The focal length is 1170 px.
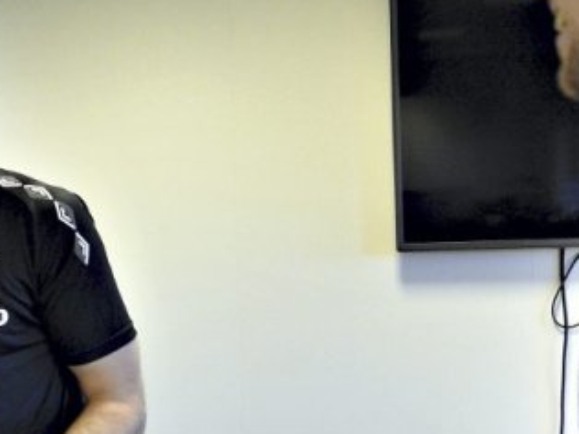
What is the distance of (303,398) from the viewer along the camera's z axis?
277cm

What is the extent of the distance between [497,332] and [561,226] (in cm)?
29

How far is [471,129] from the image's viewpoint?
276cm

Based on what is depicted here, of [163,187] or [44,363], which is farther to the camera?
[163,187]

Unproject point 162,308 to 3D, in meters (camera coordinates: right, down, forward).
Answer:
(-0.30, 0.22, 2.76)

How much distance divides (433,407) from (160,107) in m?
0.97

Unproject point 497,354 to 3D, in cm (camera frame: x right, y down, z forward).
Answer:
(49, 33, 279)

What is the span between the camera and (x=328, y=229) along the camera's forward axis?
2.78 metres

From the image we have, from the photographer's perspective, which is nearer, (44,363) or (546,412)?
(44,363)

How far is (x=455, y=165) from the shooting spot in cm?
276

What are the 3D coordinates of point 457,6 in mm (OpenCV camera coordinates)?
(383, -483, 2763)

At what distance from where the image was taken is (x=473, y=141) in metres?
2.76

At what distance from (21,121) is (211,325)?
0.66 metres

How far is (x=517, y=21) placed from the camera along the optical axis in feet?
9.06

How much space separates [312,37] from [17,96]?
0.71m

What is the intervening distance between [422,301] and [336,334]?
22cm

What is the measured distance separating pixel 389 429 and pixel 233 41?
3.26ft

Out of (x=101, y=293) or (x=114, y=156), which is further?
(x=114, y=156)

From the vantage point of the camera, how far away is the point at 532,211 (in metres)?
2.75

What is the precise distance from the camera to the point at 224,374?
9.07 feet

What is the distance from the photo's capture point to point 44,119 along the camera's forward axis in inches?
109
